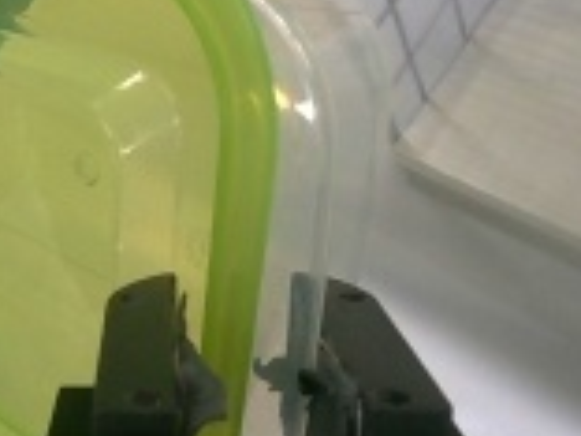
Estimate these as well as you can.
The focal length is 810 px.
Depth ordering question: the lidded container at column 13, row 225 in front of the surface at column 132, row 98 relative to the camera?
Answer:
Nope.
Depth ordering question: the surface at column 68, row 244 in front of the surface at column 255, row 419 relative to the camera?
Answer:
Nope.
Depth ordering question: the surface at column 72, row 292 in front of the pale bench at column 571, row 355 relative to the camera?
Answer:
Yep.
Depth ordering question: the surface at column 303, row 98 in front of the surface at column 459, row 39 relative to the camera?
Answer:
Yep.
